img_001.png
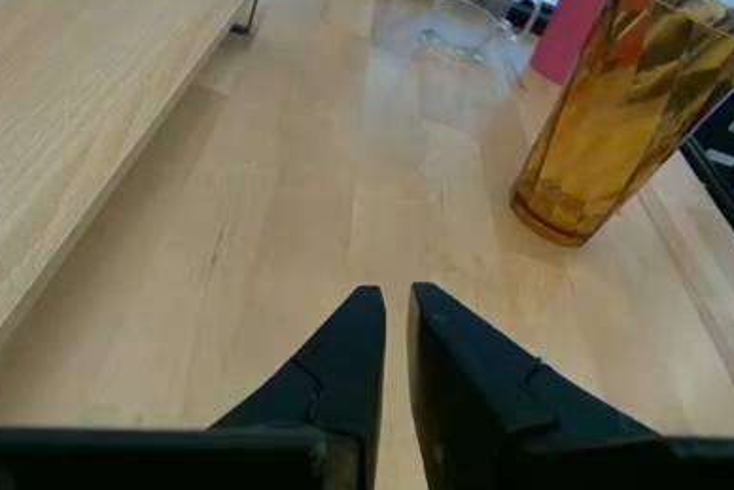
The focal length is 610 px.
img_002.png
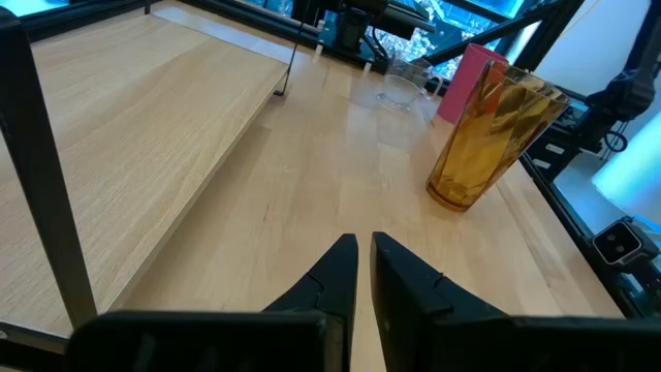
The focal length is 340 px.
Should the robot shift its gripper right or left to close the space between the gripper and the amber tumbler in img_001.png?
right
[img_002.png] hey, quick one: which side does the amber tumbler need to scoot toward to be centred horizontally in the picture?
left
